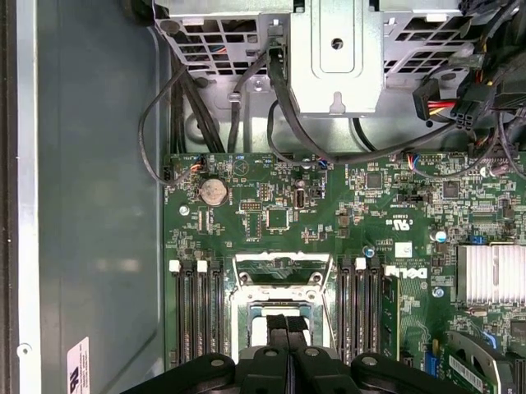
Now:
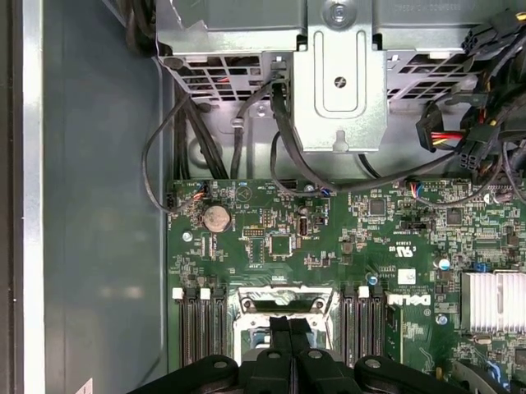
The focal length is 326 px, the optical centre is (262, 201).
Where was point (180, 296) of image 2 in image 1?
[177, 269]
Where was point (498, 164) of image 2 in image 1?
[494, 136]
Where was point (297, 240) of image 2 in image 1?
[294, 214]
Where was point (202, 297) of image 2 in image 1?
[199, 270]
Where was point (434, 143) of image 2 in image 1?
[430, 113]
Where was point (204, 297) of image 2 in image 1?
[201, 270]
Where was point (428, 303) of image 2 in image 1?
[425, 276]
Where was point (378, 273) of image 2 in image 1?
[375, 247]
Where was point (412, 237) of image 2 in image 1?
[408, 210]
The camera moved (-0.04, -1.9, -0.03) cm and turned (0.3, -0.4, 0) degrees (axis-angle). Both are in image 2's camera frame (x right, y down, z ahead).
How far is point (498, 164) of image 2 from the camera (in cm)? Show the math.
In image 1: (494, 136)
Lens distortion: small
Corrected for the turn = (494, 136) rotated by (-0.3, 0.4, 0) degrees = (497, 137)
Shift in y = 137 - 164 = -27 px
Pixels from centre = 137 - 201 = -64 px
Depth = (focal length · move down - pixels from centre · move ahead) / shift = (326 · (-1.9) - (-64) · (-0.03)) / (-27) = (-619.4 - 1.92) / (-27) = -621.32 / (-27) = 23.0 cm
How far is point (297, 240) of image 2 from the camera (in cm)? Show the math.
In image 1: (294, 214)
Lens distortion: small
Corrected for the turn = (294, 214) rotated by (-0.3, 0.4, 0) degrees = (296, 216)
Shift in y = 216 - 240 = -24 px
Pixels from centre = 216 - 201 = 15 px
Depth = (focal length · move down - pixels from centre · move ahead) / shift = (326 · (-1.9) - 15 · (-0.03)) / (-24) = (-619.4 - (-0.45)) / (-24) = -618.95 / (-24) = 25.8 cm
